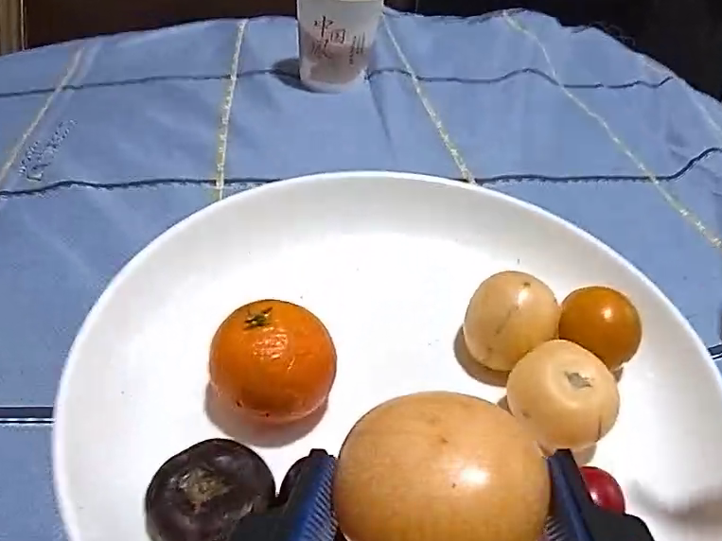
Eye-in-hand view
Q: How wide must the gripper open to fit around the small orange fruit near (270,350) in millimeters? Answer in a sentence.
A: I'd say 44 millimeters.
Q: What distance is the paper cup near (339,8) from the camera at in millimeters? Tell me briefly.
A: Depth: 373 millimeters.
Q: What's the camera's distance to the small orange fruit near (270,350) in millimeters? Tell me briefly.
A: About 187 millimeters from the camera.
